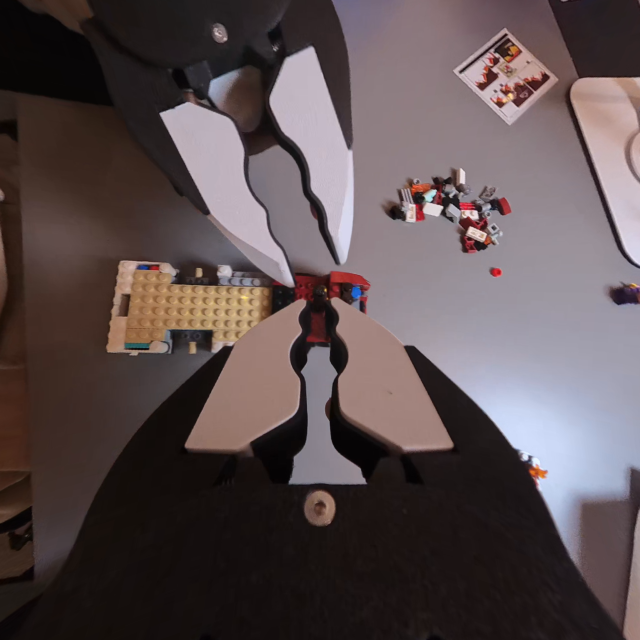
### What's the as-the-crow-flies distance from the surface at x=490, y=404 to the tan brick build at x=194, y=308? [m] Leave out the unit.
0.246

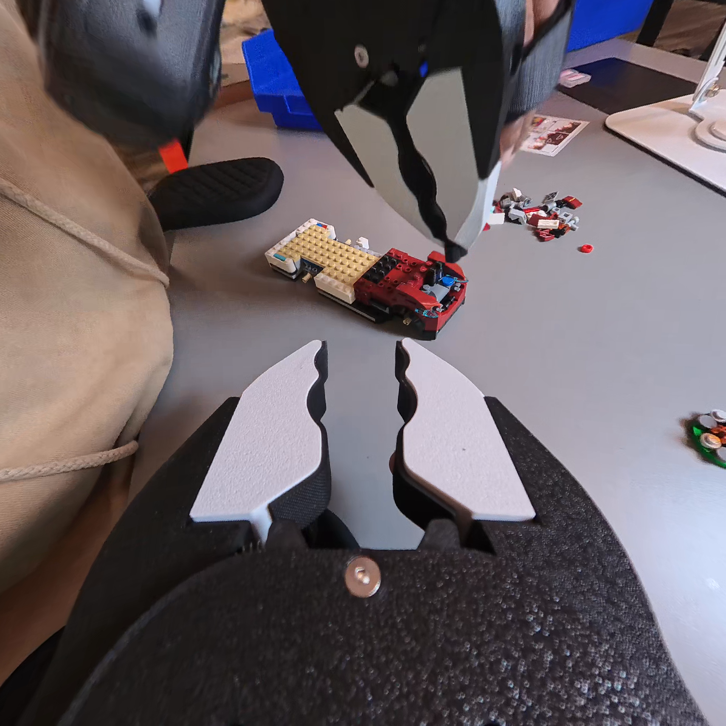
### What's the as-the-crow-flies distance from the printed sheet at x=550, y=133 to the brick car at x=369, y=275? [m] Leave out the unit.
0.340

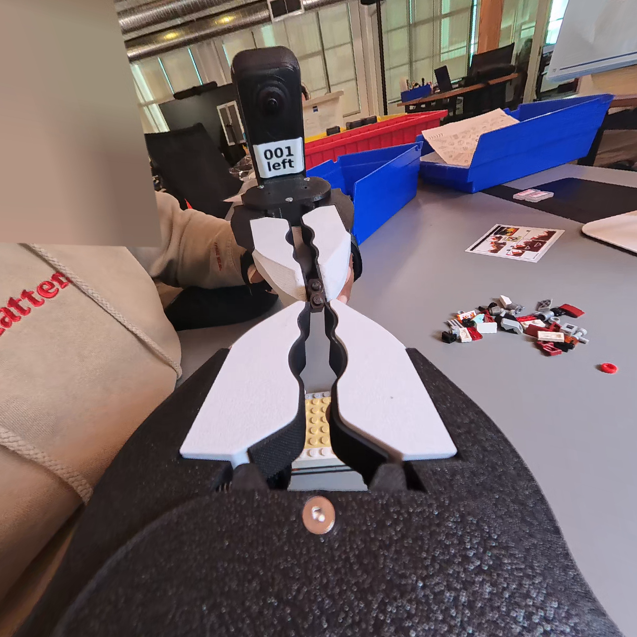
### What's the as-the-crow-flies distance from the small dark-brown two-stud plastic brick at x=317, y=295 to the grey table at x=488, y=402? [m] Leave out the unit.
0.157

